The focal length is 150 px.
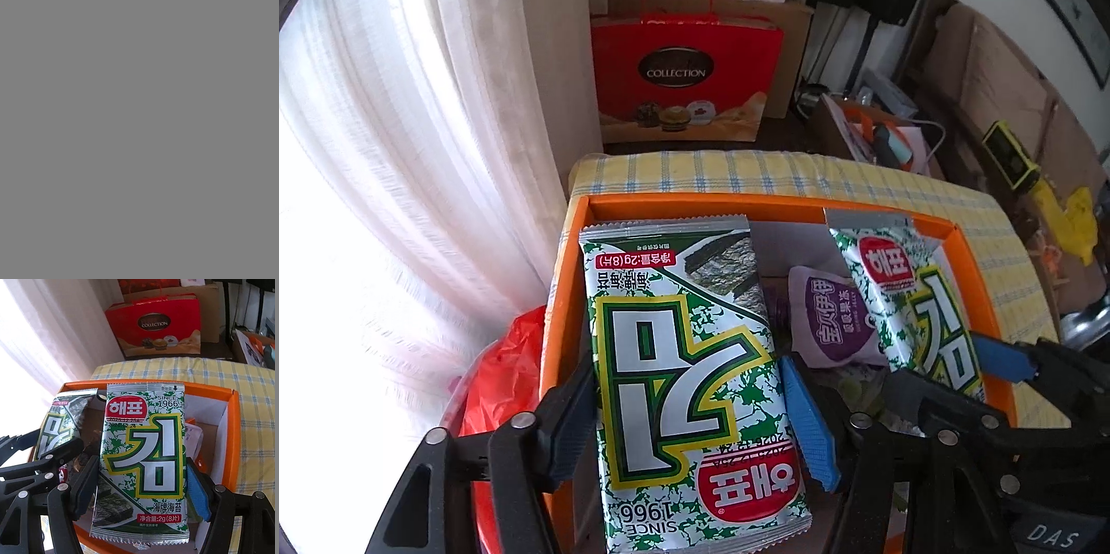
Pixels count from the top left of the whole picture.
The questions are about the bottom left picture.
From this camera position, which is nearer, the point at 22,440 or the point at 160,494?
the point at 160,494

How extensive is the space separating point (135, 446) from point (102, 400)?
133mm

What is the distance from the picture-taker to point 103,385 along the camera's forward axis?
19.2 centimetres

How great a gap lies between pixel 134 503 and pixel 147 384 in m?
0.109

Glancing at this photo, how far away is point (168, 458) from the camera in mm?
107

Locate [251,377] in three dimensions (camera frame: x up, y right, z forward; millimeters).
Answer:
(73, 211, 205)

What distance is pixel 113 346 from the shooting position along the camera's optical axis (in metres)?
0.427

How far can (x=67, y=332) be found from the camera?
279 millimetres

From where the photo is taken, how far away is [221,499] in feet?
0.193

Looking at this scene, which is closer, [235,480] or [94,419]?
[235,480]

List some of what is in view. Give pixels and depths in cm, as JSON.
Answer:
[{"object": "box", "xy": [235, 428], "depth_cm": 10.7}]

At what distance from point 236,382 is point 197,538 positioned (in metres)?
0.245

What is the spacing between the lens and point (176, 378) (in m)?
0.247

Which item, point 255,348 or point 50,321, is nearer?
point 50,321

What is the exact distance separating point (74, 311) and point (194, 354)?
1.494ft

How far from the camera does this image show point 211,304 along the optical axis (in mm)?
372

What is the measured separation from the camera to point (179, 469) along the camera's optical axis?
0.333 ft

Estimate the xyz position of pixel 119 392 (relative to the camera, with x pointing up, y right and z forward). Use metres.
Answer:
(0.023, -0.017, 0.142)
